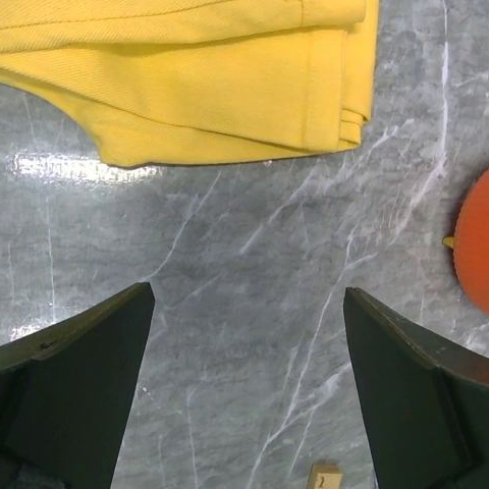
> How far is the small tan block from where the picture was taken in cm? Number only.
31
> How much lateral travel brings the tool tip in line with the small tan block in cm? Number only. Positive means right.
5
